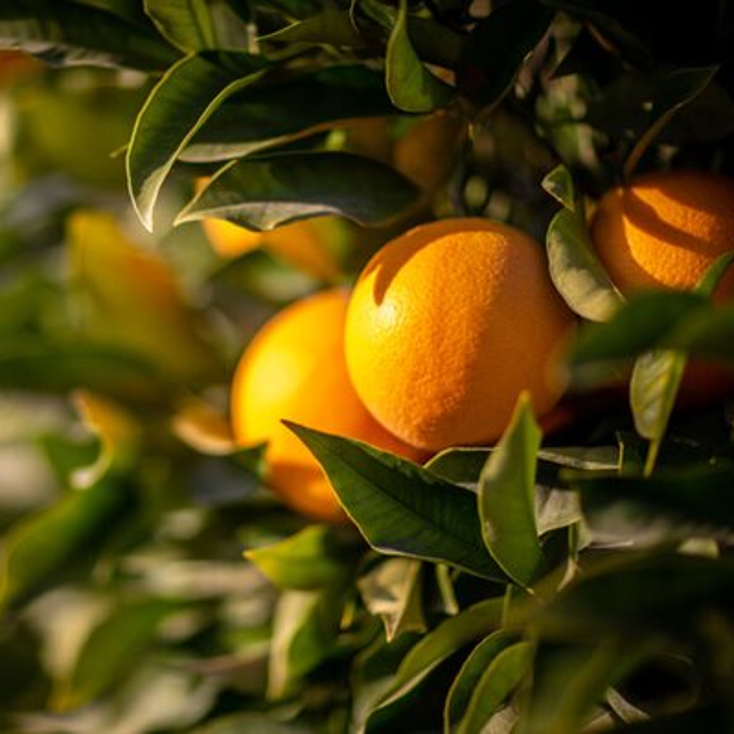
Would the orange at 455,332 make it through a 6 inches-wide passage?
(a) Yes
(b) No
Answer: a
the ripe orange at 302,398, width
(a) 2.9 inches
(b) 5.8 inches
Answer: a
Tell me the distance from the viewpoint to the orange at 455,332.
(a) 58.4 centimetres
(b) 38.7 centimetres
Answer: a
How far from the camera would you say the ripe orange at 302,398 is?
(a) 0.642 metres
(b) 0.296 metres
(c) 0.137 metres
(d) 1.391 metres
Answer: a
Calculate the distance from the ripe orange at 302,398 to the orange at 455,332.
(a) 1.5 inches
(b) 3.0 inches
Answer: b
